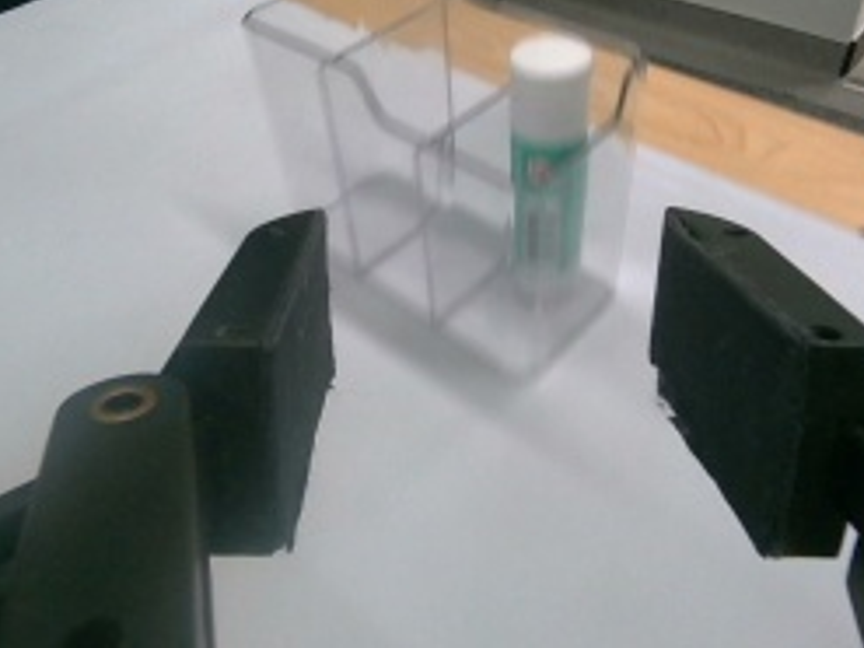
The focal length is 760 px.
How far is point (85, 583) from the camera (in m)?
0.05
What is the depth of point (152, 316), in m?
0.30
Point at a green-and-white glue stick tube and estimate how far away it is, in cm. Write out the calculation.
Location: (554, 57)
Edges: (550, 36), (550, 295)
Span in the image = 295 - 36 = 259 px
Physical span ≈ 8.7 cm
Distance from the camera = focal length · physical span / span in the image = 760 · 8.7 / 259 = 25.5 cm
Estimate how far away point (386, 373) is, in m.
0.27
